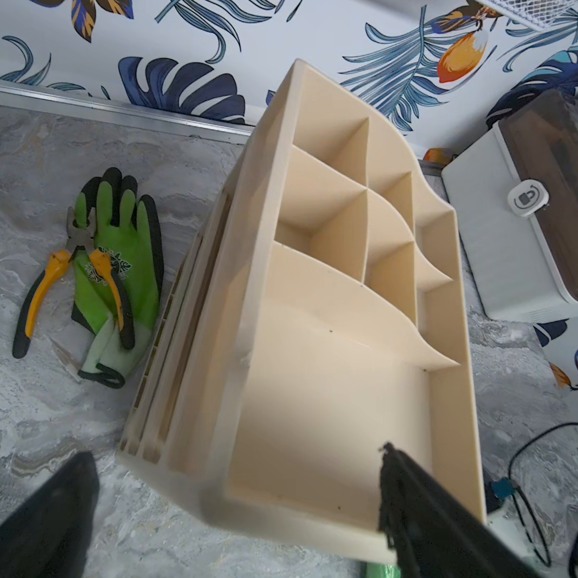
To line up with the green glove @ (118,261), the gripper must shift left.
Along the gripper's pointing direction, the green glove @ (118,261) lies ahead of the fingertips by 29.6cm.
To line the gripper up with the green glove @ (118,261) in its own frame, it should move 13.9cm to the left and 7.7cm down.
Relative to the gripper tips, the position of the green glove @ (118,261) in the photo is higher.
